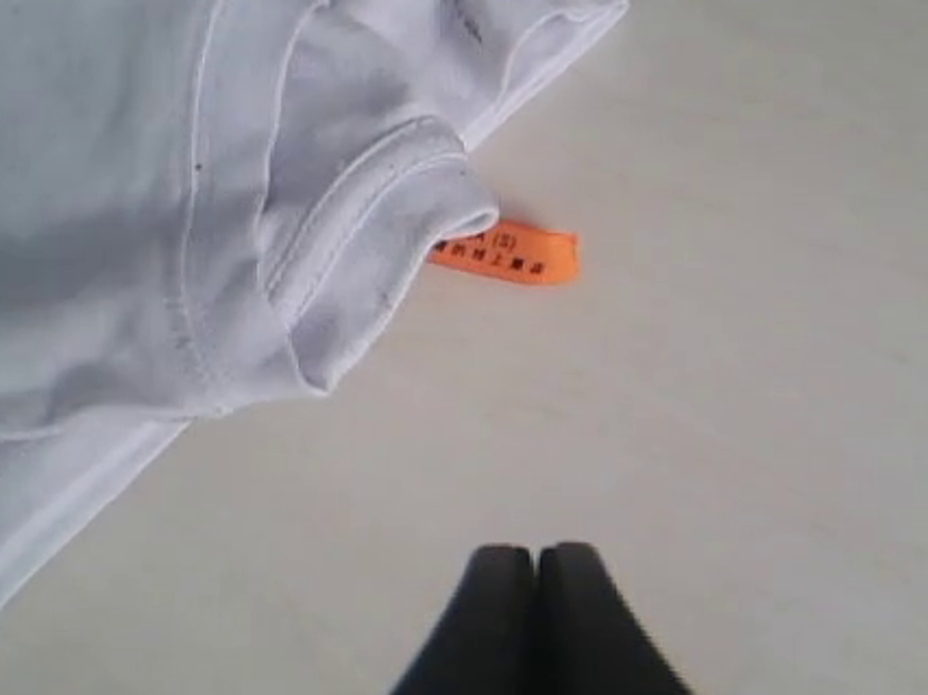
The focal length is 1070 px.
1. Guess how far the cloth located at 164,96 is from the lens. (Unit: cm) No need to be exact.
26 centimetres
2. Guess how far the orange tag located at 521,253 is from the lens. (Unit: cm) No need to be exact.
24 centimetres
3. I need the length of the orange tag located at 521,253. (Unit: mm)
30 millimetres
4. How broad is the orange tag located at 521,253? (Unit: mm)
13 millimetres
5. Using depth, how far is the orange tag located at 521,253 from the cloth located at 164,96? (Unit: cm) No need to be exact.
10 centimetres
